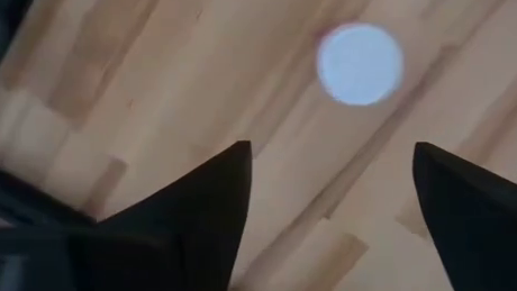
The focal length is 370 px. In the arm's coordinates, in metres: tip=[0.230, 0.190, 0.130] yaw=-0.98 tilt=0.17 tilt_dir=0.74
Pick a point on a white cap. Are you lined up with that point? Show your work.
White cap: pixel (360, 61)
Spot straight below the gripper: (326, 88)
Gap right in the picture ≈ 0.013 m
Gap up in the picture ≈ 0.025 m
Picture right, in the arm's axes = (cos(yaw), sin(yaw)) = (cos(-0.98), sin(-0.98)) = (0.557, -0.830)
Picture up, in the arm's axes = (-sin(yaw), cos(yaw)) = (0.830, 0.557)
Move = gap right · picture right + gap up · picture up = 0.013 · (0.557, -0.830) + 0.025 · (0.830, 0.557) = (0.028, 0.003) m
Target = tip + move = (0.230, 0.190) + (0.028, 0.003) = (0.258, 0.193) m
Length of the move = √(0.028² + 0.003²) = 0.028 m
Lined up (within 0.02 m)? 0.028 ≥ 0.02, so no
